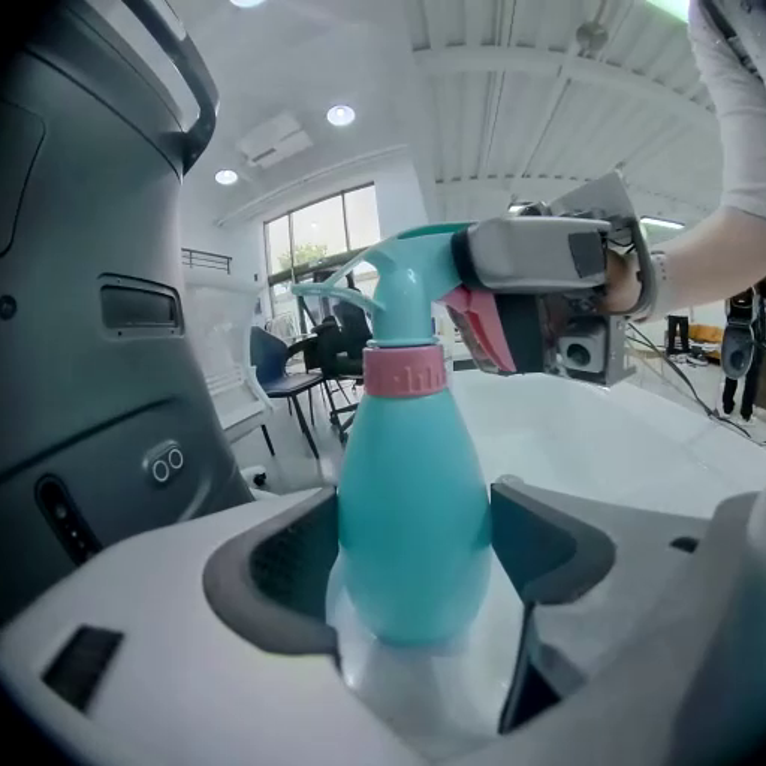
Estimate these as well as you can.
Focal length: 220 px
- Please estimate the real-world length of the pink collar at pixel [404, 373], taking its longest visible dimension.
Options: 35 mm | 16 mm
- 35 mm
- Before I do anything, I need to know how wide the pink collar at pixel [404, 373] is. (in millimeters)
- 20 mm
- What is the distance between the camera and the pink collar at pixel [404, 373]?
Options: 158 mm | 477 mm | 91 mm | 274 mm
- 91 mm
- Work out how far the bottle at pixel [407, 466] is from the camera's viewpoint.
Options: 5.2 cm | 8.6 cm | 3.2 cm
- 8.6 cm
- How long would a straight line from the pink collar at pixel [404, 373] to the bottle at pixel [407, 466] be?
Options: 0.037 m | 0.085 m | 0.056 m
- 0.037 m
